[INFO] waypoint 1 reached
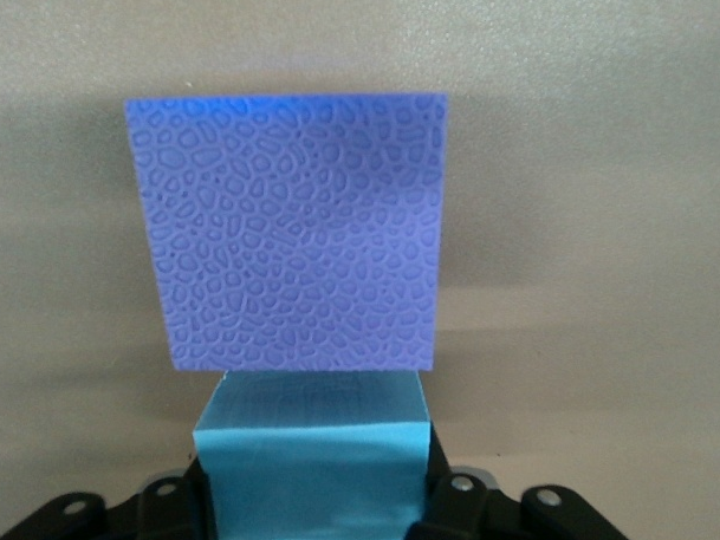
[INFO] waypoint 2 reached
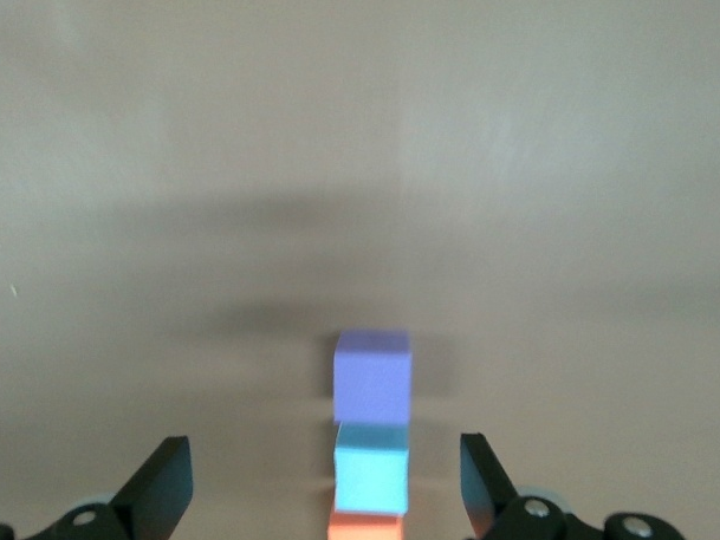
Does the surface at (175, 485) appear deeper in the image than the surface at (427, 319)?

no

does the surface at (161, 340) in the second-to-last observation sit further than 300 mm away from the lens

no

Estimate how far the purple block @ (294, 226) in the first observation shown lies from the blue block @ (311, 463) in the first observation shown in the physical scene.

approximately 65 mm

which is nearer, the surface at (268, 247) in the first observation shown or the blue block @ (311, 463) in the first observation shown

the surface at (268, 247) in the first observation shown

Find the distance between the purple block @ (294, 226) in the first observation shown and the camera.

approximately 95 mm

